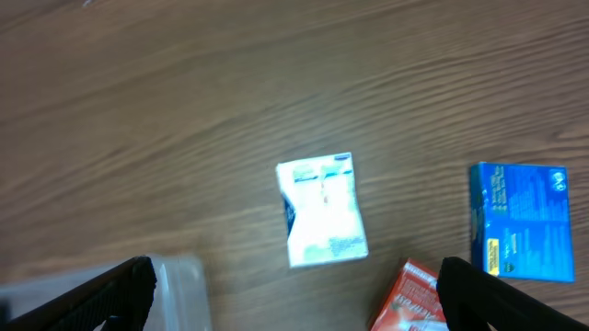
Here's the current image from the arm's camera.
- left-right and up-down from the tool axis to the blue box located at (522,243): 22 centimetres to the right and 12 centimetres down.
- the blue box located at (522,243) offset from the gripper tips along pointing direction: 16 centimetres.
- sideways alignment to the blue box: 22 centimetres to the right.
